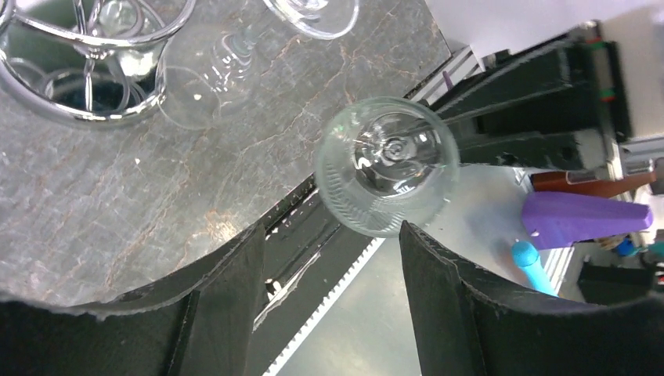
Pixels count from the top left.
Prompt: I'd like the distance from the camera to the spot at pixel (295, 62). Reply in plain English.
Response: 447 millimeters or so.

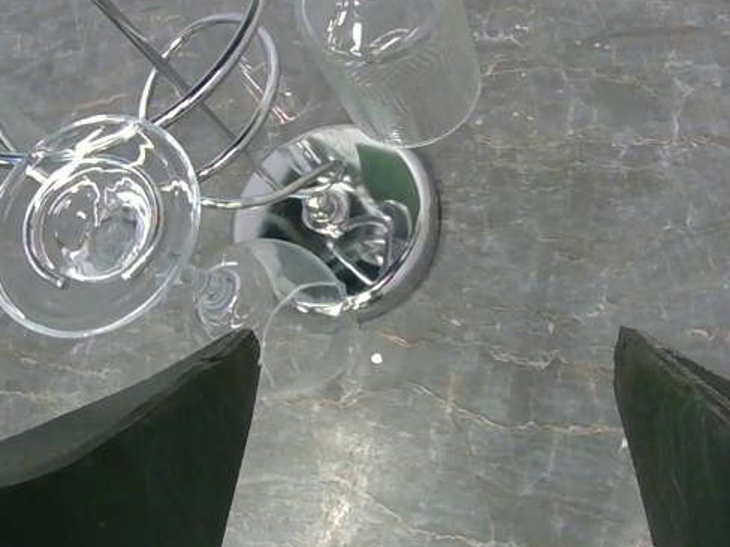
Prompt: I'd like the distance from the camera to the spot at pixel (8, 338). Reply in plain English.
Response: 510 millimeters or so.

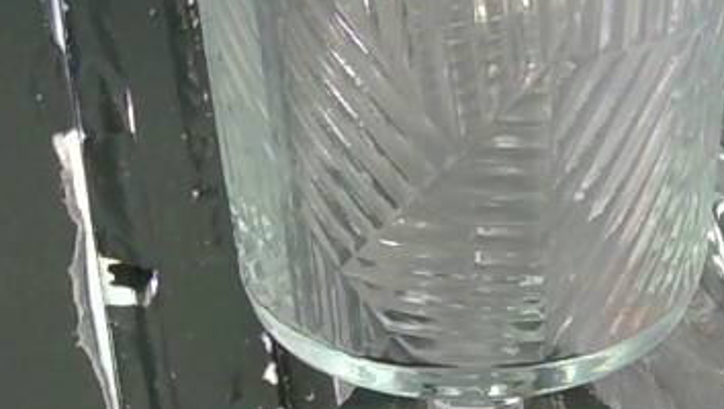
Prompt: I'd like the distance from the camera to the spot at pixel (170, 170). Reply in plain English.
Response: 369 millimeters or so.

